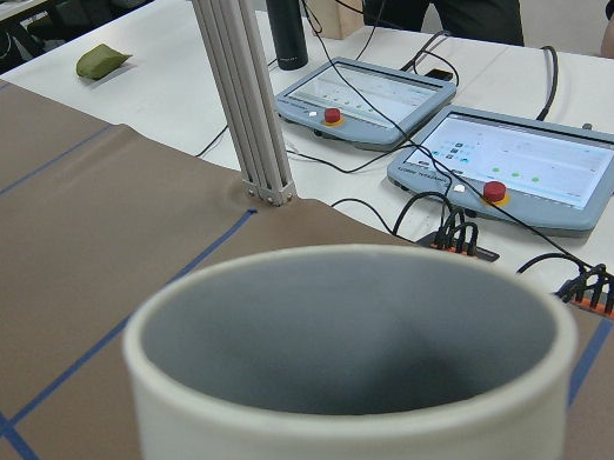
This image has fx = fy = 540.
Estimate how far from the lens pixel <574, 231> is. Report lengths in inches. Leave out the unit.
27.1
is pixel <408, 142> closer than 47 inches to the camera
Yes
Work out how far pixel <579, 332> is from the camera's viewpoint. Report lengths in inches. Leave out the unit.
19.2
